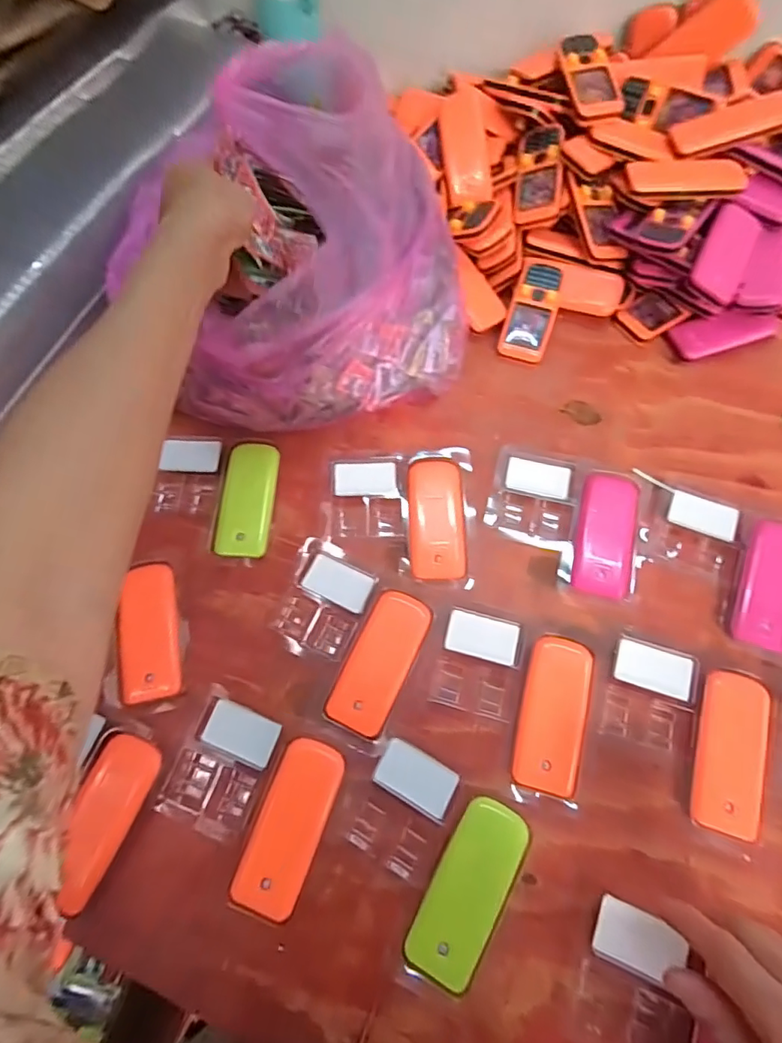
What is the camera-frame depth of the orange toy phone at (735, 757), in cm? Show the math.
Edge pixels: (739, 673), (722, 834)
Real size across the line of sight ~ 11.3 cm
Size in the image = sqrt((739 - 722)**2 + (834 - 673)**2) = 162 px
Focal length ~ 510 px
Distance = focal length * real size / size in the image = 510 * 11.3 / 162 = 35.6 cm
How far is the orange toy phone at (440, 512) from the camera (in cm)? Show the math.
Edge pixels: (433, 458), (438, 581)
Real size across the line of sight ~ 10.4 cm
Size in the image = sqrt((438 - 433)**2 + (581 - 458)**2) = 123 px
Distance = focal length * real size / size in the image = 510 * 10.4 / 123 = 43.1 cm
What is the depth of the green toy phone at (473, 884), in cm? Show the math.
Edge pixels: (507, 806), (430, 980)
Real size across the line of sight ~ 12.3 cm
Size in the image = sqrt((507 - 430)**2 + (980 - 806)**2) = 190 px
Distance = focal length * real size / size in the image = 510 * 12.3 / 190 = 33.0 cm
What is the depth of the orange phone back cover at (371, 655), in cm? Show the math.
Edge pixels: (409, 595), (346, 729)
Real size across the line of sight ~ 11.2 cm
Size in the image = sqrt((409 - 346)**2 + (729 - 595)**2) = 148 px
Distance = focal length * real size / size in the image = 510 * 11.2 / 148 = 38.6 cm
